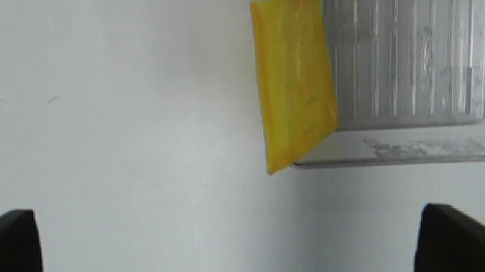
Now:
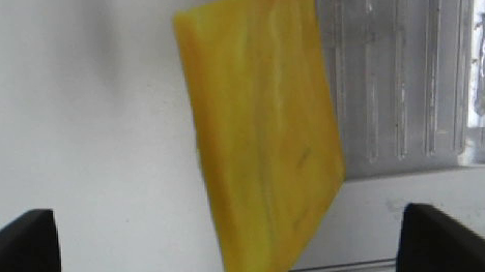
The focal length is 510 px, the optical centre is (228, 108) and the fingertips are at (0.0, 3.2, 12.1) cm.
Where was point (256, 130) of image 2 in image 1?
[286, 70]
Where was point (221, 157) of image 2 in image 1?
[267, 73]
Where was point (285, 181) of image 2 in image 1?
[299, 104]
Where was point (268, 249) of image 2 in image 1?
[288, 138]
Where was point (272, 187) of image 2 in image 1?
[291, 103]
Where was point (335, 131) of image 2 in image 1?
[332, 94]
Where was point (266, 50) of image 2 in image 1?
[293, 30]
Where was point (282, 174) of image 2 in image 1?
[297, 99]
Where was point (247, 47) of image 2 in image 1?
[283, 24]
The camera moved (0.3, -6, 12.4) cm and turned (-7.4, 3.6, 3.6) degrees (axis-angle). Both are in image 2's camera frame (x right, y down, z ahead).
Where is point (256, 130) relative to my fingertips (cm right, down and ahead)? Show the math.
In image 1: (286, 70)
Lens distortion: small
Without the rotation = (286, 70) rotated by (7.4, -3.6, -3.6) degrees = (250, 0)
Shift in y = 0 - 130 = -130 px
Pixels from centre = 0 - 108 = -108 px
Depth = (focal length * move down - pixels from centre * move ahead) / shift = (510 * (-6) - (-108) * 12.4) / (-130) = (-3060 - (-1339.2)) / (-130) = -1720.8 / (-130) = 13.2 cm
Right of the camera = (x - centre x) * depth / focal length = (256 - 228) * 13.2 / 510 = 0.7 cm
Down from the camera = (y - centre y) * depth / focal length = (130 - 108) * 13.2 / 510 = 0.6 cm
Offset = (right, down, depth) - fingertips = (0.7, 0.6, 13.2) - (0.0, 3.2, 12.1) = (0.7, -2.6, 1.1) cm
Between the fingers? no
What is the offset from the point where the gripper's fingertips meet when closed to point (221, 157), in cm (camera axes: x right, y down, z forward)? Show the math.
In image 1: (267, 73)
Lens distortion: small
Without the rotation = (267, 73) rotated by (7.4, -3.6, -3.6) degrees = (231, 5)
Shift in y = 5 - 157 = -152 px
Pixels from centre = 5 - 108 = -103 px
Depth = (focal length * move down - pixels from centre * move ahead) / shift = (510 * (-6) - (-103) * 12.4) / (-152) = (-3060 - (-1277.2)) / (-152) = -1782.8 / (-152) = 11.7 cm
Right of the camera = (x - centre x) * depth / focal length = (221 - 228) * 11.7 / 510 = -0.2 cm
Down from the camera = (y - centre y) * depth / focal length = (157 - 108) * 11.7 / 510 = 1.1 cm
Offset = (right, down, depth) - fingertips = (-0.2, 1.1, 11.7) - (0.0, 3.2, 12.1) = (-0.2, -2.1, -0.4) cm
Between the fingers? no
